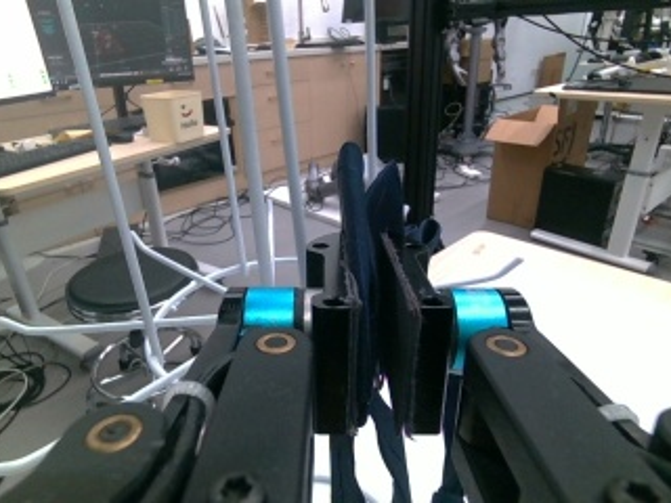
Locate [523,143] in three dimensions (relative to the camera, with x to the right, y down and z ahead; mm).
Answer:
(850, -490, 2090)

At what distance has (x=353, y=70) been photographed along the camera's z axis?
325.8cm

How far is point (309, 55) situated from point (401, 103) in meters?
0.809

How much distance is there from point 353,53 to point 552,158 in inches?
66.22

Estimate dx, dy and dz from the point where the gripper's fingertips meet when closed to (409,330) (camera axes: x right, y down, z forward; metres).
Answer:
(0.008, 0.007, -0.031)

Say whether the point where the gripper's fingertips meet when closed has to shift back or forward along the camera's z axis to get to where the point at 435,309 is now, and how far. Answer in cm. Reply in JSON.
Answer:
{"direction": "back", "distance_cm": 3.3}

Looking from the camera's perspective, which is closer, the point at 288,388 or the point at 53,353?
the point at 288,388

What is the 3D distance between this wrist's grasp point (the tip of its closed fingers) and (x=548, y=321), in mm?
480

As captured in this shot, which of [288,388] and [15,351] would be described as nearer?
[288,388]

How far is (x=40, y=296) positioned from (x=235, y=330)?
2144mm

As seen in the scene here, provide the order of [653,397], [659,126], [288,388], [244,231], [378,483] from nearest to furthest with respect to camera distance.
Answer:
[288,388], [378,483], [653,397], [659,126], [244,231]

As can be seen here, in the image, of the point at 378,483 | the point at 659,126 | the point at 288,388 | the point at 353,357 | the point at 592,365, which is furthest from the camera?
the point at 659,126

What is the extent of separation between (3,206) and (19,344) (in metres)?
0.496

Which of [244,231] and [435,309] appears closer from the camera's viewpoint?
[435,309]

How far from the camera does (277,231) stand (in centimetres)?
237.8

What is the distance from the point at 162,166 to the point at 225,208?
0.424m

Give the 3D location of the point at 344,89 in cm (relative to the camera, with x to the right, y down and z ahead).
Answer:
(6.7, -116.3, 326.0)

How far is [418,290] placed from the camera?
0.088m

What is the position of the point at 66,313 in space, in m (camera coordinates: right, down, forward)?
(-1.039, 0.239, 1.713)

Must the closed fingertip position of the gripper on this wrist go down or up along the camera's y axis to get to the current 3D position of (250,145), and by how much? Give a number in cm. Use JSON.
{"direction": "up", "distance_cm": 4.5}

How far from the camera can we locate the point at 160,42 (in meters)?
1.676

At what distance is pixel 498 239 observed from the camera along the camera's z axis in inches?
29.78

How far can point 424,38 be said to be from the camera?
4.333 ft

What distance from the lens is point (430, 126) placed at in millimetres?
1438

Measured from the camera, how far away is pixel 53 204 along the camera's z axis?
1.557 m

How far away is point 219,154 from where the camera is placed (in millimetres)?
2775

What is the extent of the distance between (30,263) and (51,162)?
3.697ft
